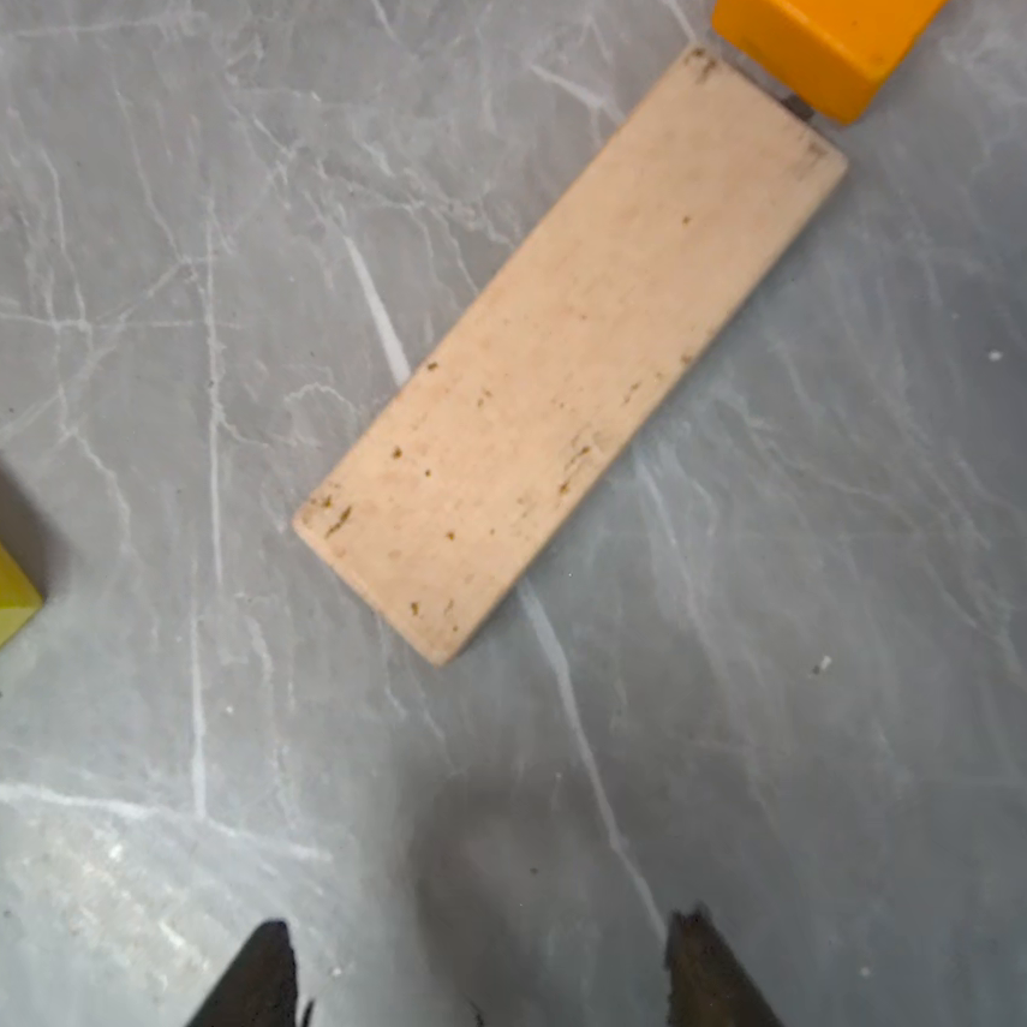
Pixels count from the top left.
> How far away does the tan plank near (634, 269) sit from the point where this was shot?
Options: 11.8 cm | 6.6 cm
11.8 cm
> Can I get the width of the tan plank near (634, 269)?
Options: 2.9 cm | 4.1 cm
2.9 cm
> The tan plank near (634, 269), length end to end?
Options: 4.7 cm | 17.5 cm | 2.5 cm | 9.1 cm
9.1 cm
